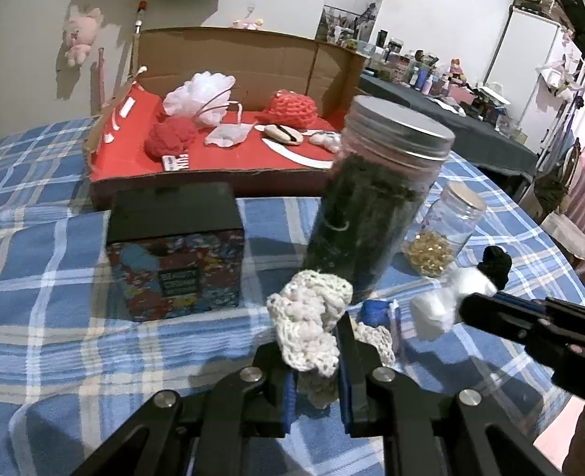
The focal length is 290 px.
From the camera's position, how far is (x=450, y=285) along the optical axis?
0.140 metres

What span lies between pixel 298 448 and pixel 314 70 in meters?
0.491

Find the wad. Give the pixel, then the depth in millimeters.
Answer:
(435, 312), 132 millimeters

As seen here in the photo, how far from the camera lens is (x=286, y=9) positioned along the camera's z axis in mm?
987

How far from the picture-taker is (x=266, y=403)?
72 millimetres

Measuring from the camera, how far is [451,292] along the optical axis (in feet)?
0.448

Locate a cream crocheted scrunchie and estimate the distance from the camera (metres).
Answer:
[309, 322], 0.088 metres

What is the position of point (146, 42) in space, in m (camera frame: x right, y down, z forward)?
(-0.217, -0.282, 0.299)

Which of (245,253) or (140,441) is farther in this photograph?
(245,253)

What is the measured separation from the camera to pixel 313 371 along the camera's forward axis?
8.4 centimetres

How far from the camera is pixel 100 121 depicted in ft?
0.655

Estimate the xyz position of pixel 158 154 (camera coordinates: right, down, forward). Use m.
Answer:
(-0.142, -0.087, 0.267)

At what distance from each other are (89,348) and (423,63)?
5.480ft

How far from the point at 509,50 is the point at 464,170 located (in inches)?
70.68

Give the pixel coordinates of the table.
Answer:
(37,343)

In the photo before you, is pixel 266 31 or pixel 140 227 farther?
pixel 266 31

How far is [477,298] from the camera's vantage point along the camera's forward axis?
0.124 meters

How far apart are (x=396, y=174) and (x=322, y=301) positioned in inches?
2.77

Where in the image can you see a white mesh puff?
[199,97]

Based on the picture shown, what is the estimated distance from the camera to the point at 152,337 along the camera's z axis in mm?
139

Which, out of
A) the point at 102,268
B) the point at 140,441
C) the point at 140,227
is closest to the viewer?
the point at 140,441
